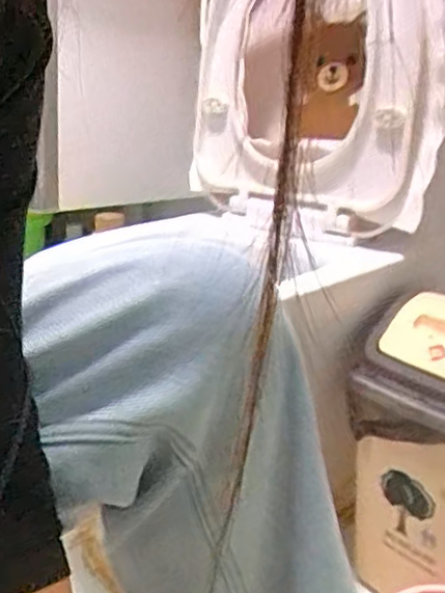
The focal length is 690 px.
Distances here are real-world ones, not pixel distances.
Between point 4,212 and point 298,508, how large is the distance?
0.951 feet

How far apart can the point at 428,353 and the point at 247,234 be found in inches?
13.86

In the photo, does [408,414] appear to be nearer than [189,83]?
Yes

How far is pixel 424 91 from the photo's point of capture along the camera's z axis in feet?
2.702

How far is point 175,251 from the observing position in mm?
422

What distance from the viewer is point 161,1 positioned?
1330 mm

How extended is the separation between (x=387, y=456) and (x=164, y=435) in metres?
0.471

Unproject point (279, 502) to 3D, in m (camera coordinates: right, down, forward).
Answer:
(0.039, 0.140, 0.476)

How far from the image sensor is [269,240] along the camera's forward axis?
3.273 feet

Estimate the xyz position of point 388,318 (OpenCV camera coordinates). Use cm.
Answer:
(19.8, 2.6, 83.6)

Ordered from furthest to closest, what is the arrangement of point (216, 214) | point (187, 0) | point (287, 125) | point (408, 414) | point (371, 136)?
point (187, 0)
point (216, 214)
point (287, 125)
point (371, 136)
point (408, 414)

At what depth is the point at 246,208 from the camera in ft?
3.362

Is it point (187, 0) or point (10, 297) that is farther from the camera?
point (187, 0)

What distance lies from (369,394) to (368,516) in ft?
0.527

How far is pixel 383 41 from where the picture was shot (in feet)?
2.748

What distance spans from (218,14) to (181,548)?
80.7cm

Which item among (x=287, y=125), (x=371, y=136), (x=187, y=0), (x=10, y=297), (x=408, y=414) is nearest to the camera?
(x=10, y=297)

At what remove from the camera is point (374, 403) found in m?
0.790

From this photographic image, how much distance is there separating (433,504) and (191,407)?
1.511ft

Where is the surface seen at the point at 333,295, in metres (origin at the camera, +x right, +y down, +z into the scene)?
(0.147, -0.002, 0.922)

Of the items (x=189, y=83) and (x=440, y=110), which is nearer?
(x=440, y=110)

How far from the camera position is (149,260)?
425mm

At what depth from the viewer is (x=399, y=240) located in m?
0.881
